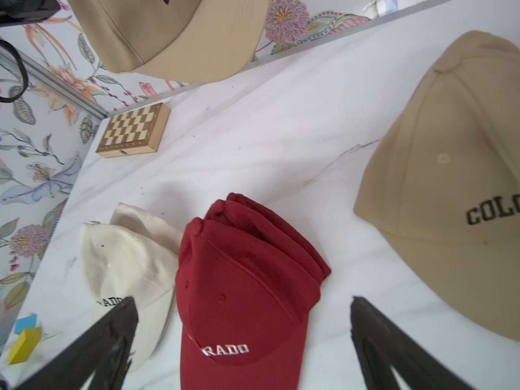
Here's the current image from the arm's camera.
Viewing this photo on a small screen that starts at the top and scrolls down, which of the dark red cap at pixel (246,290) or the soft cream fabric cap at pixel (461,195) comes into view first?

the soft cream fabric cap

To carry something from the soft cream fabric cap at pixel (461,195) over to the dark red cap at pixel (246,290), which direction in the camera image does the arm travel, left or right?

left

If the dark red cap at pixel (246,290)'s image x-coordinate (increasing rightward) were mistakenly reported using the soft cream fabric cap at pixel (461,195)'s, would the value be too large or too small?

too large

